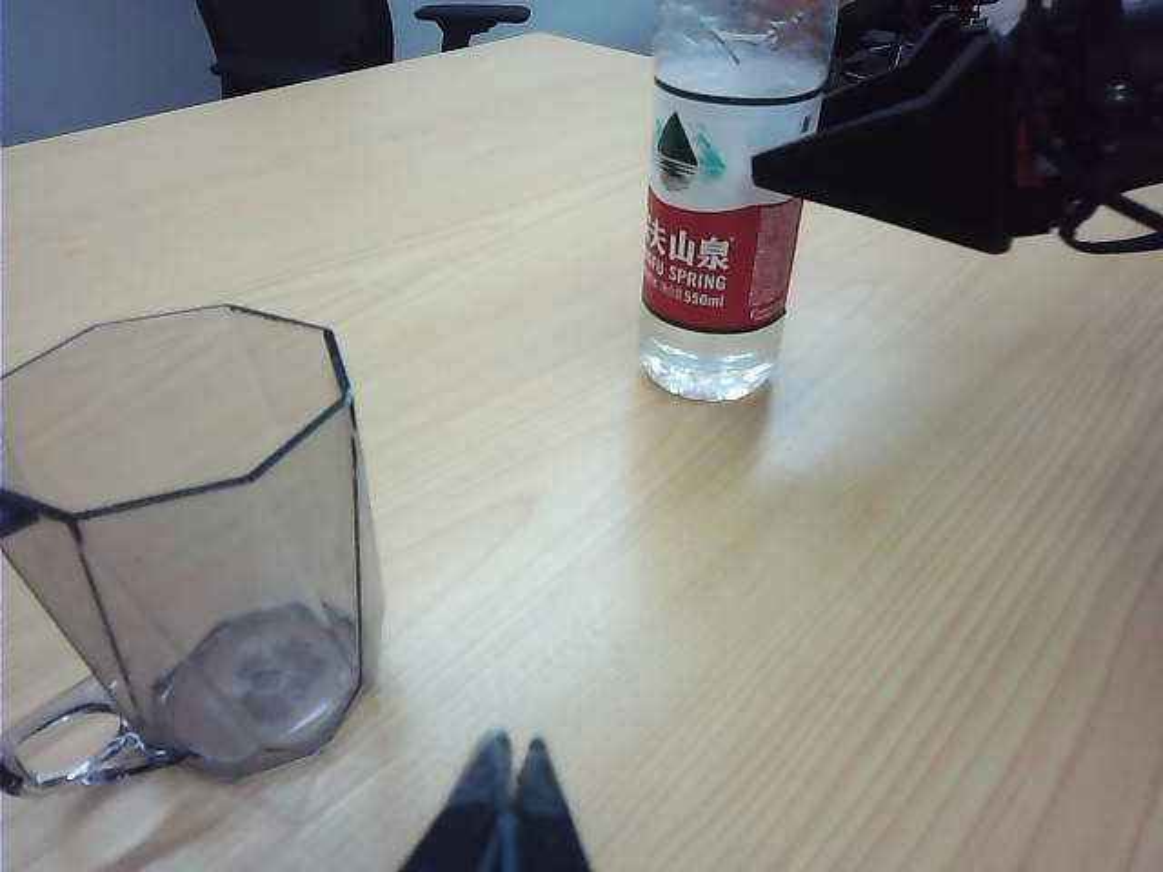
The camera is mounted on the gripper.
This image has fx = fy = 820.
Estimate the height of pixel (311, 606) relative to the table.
5.8 cm
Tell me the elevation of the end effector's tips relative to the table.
11.8 cm
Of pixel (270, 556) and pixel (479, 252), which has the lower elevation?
pixel (479, 252)
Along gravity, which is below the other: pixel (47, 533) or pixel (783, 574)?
pixel (783, 574)
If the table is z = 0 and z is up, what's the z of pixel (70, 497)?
7.3 cm
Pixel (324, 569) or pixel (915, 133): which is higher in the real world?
pixel (915, 133)
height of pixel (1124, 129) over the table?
13.2 cm
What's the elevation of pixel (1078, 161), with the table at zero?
12.2 cm
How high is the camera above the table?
20.6 cm
